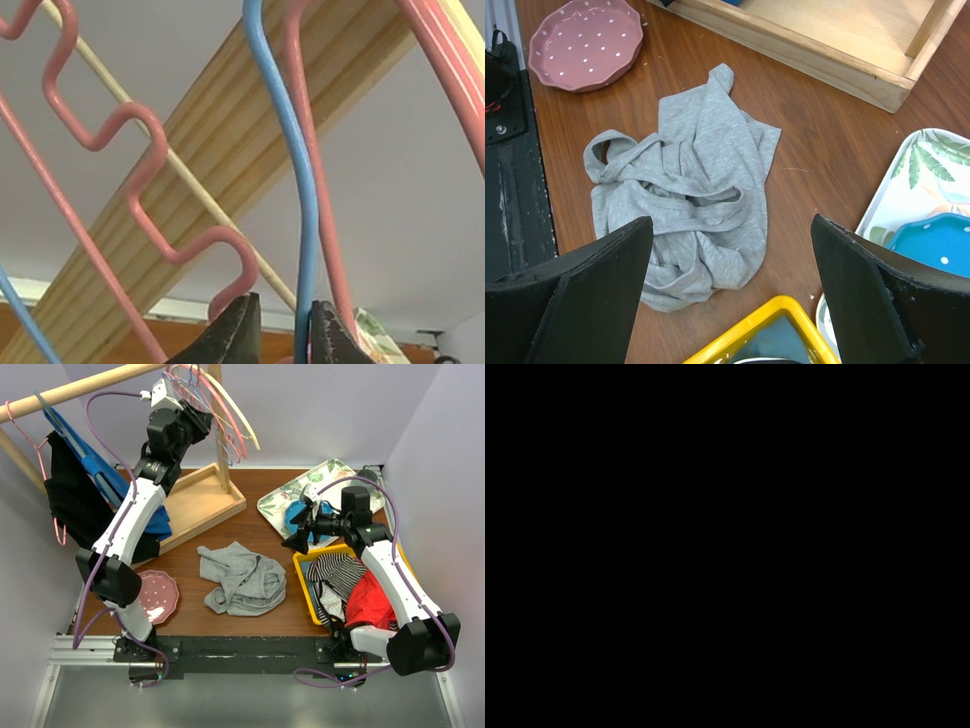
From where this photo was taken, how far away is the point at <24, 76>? I'd say 0.416 metres.
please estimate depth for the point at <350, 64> Roughly 0.176 metres.
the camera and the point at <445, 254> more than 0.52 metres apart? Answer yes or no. yes
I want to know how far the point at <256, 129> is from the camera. 0.205 metres.
